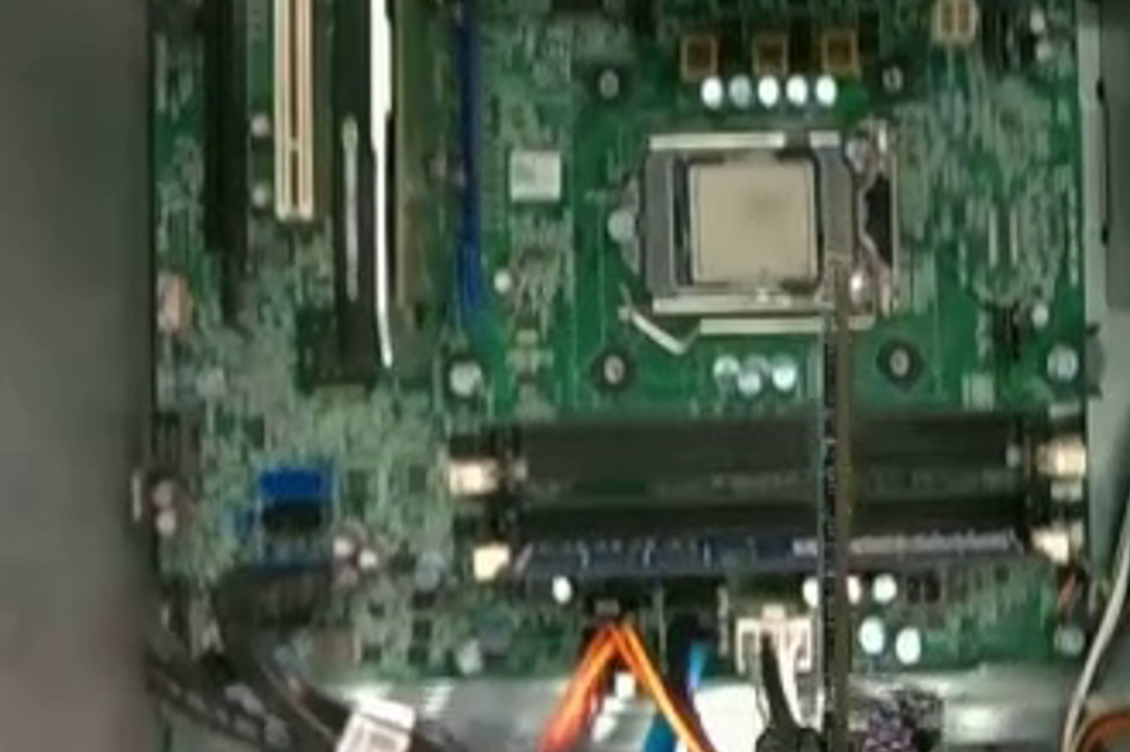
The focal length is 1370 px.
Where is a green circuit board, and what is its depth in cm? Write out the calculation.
Position in the image: (705, 18)
Endpoints: (156, 216), (1080, 216)
Span in the image = 1080 - 156 = 924 px
Actual span ≈ 24.4 cm
Distance = focal length × actual span / span in the image = 1370 × 24.4 / 924 = 36.2 cm
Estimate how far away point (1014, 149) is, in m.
0.364
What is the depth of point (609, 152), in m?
0.361
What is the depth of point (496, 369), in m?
0.358
